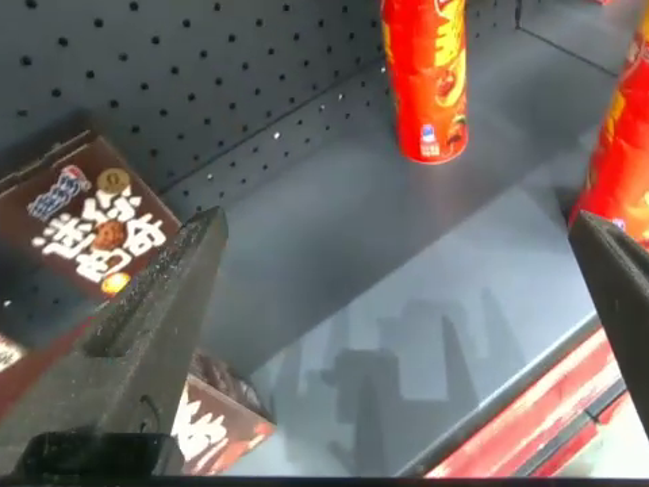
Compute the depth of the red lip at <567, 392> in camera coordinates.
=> 29.6 cm
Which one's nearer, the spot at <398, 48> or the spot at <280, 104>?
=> The spot at <398, 48>
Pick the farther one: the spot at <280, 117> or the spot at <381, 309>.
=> The spot at <280, 117>
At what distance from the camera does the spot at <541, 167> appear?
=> 37.8 cm
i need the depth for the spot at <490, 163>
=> 39.4 cm
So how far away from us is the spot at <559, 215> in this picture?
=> 34.8 cm
